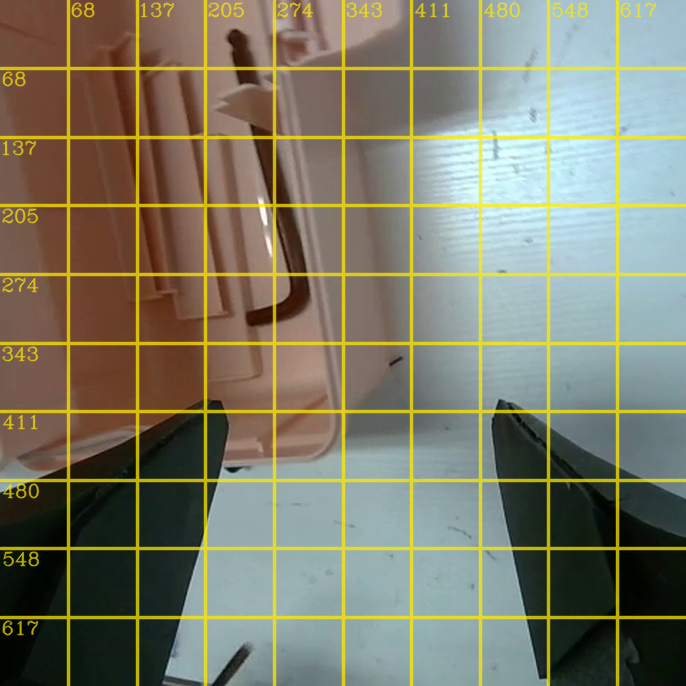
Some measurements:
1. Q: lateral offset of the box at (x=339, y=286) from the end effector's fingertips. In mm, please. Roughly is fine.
14 mm to the left, more or less.
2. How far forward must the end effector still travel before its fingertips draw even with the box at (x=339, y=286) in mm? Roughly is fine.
104 mm from the fingertips.
